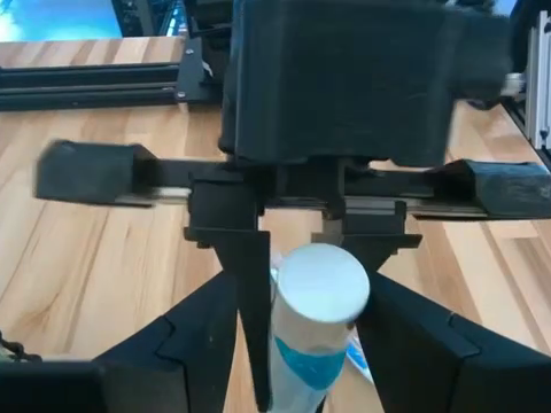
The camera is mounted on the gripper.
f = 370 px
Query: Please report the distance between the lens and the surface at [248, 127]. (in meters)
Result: The camera sees the surface at [248, 127] at a depth of 0.079 meters.
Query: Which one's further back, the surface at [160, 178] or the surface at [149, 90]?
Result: Checking the surface at [160, 178] against the surface at [149, 90], the farther from the camera turns out to be the surface at [149, 90].
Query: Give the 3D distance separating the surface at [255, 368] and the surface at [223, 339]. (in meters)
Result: The 3D distance between the surface at [255, 368] and the surface at [223, 339] comes to 0.064 meters.
